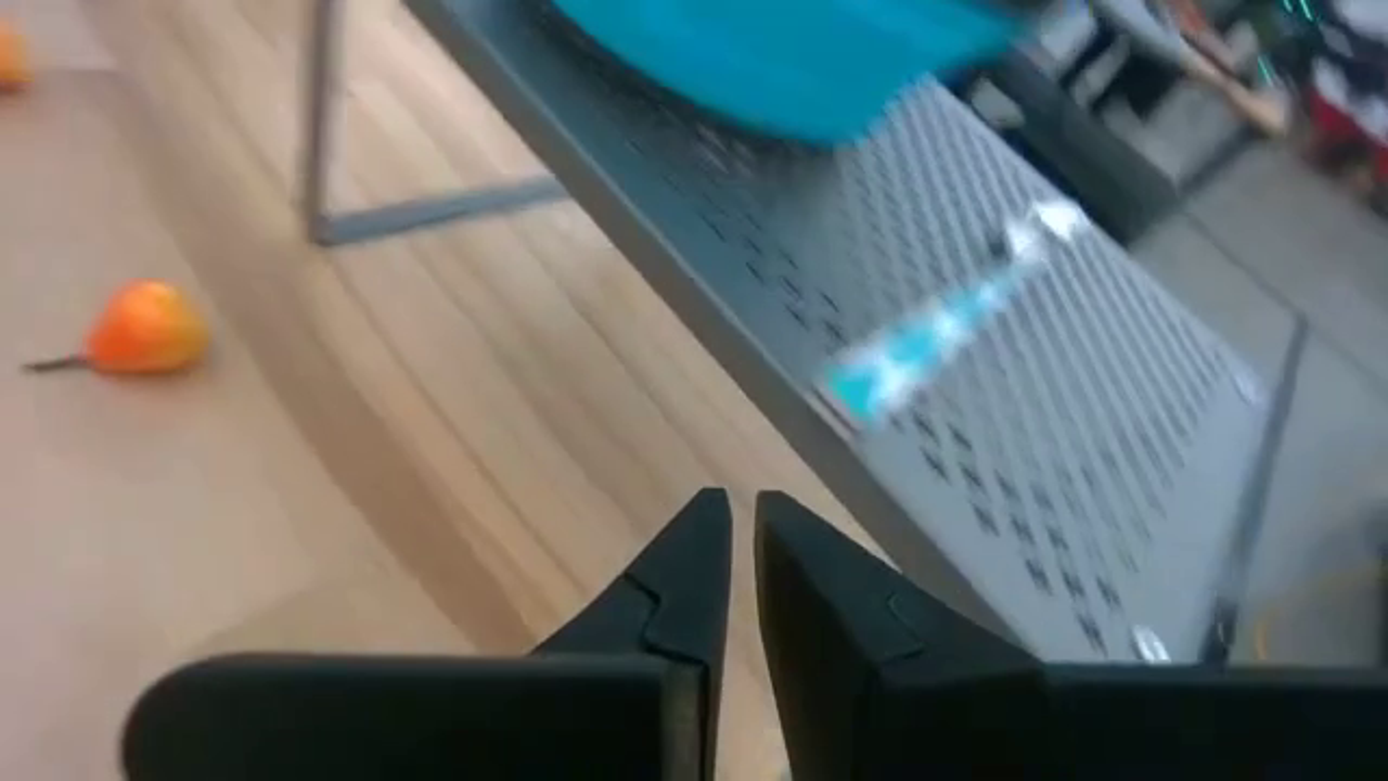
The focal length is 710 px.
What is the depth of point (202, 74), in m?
0.347
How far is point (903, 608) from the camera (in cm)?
6.8
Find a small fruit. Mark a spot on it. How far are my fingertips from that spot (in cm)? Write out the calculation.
Where the fingertips would meet: pixel (757, 515), depth ≈ 10.9 cm
Small fruit: pixel (146, 339), depth ≈ 23.7 cm
Forward = object depth - fingertip depth = 23.7 - 10.9 = 12.8 cm
Right of the fingertips ≈ -19.5 cm
Down from the fingertips ≈ -3.8 cm
Distance = √(forward² + right² + down²) = √(12.8² + (-19.5)² + (-3.8)²) = 23.6 cm
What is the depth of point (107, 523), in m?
0.220
